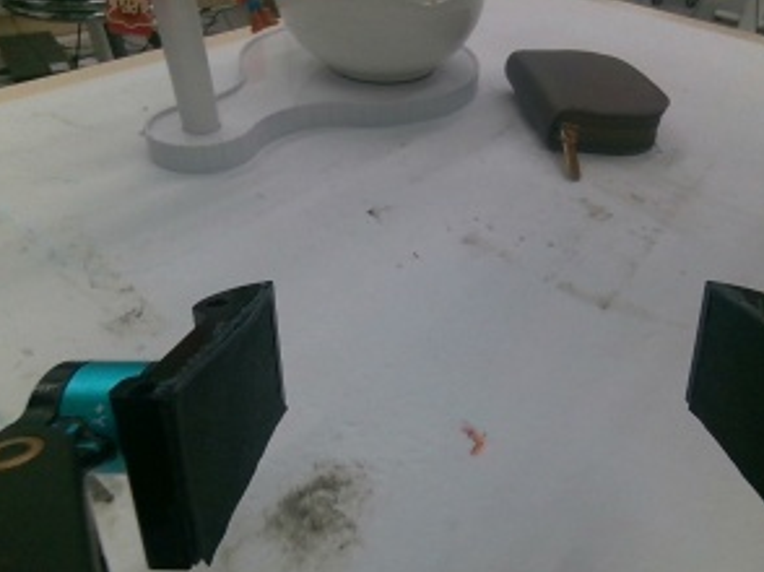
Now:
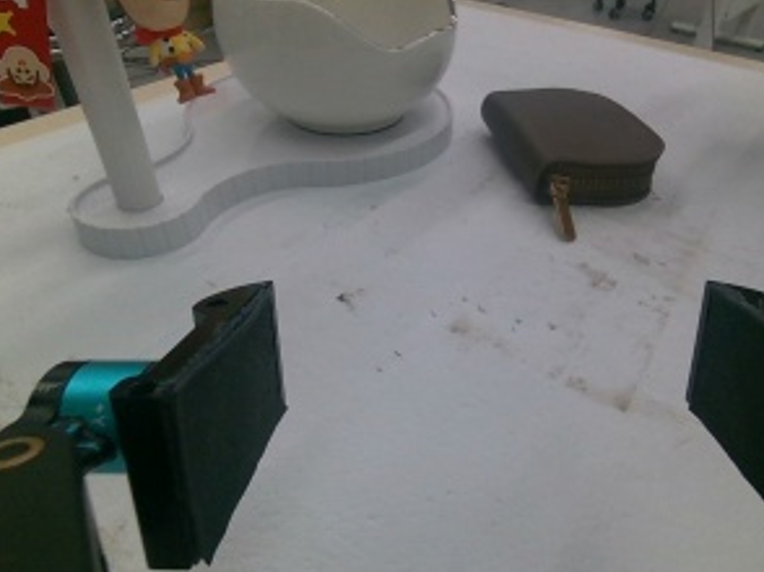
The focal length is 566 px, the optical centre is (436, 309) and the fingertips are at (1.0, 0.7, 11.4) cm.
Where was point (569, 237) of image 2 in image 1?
[574, 177]
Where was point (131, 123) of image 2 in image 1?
[201, 61]
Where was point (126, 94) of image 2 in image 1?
[199, 38]
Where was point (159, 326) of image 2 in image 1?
[217, 224]
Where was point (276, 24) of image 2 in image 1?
out of view
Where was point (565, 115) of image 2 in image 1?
[580, 72]
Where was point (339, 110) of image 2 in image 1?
[377, 59]
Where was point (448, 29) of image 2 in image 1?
out of view
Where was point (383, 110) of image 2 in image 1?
[416, 61]
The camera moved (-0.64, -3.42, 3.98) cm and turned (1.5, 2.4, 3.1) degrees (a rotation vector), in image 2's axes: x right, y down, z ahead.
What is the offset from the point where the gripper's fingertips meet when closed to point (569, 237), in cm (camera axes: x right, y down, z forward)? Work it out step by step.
Match in image 1: (574, 177)
Lens distortion: small
With the camera's turn undone = (574, 177) rotated by (-1.5, -2.4, -3.1) degrees = (542, 187)
Parallax in y = 187 - 237 = -50 px
Pixels from centre = 187 - 309 = -122 px
Depth = (focal length * move down - pixels from centre * move ahead) / parallax = (566 * (-3.42) - (-122) * 3.98) / (-50) = (-1935.72 - (-485.56)) / (-50) = -1450.16 / (-50) = 29.0 cm
Right of the camera = (x - centre x) * depth / focal length = (569 - 436) * 29.0 / 566 = 6.8 cm
Down from the camera = (y - centre y) * depth / focal length = (237 - 309) * 29.0 / 566 = -3.7 cm
From the fingertips = (right, down, depth) - fingertips = (6.8, -3.7, 29.0) - (1.0, 0.7, 11.4) = (5.8, -4.4, 17.6) cm
Between the fingers? no
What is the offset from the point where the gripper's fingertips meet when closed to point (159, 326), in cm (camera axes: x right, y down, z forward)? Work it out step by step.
Match in image 1: (217, 224)
Lens distortion: small
With the camera's turn undone = (217, 224) rotated by (-1.5, -2.4, -3.1) degrees = (186, 251)
Parallax in y = 251 - 326 = -75 px
Pixels from centre = 251 - 309 = -58 px
Depth = (focal length * move down - pixels from centre * move ahead) / parallax = (566 * (-3.42) - (-58) * 3.98) / (-75) = (-1935.72 - (-230.84)) / (-75) = -1704.88 / (-75) = 22.7 cm
Right of the camera = (x - centre x) * depth / focal length = (159 - 436) * 22.7 / 566 = -11.1 cm
Down from the camera = (y - centre y) * depth / focal length = (326 - 309) * 22.7 / 566 = 0.7 cm
From the fingertips = (right, down, depth) - fingertips = (-11.1, 0.7, 22.7) - (1.0, 0.7, 11.4) = (-12.1, 0.0, 11.3) cm
Between the fingers? no
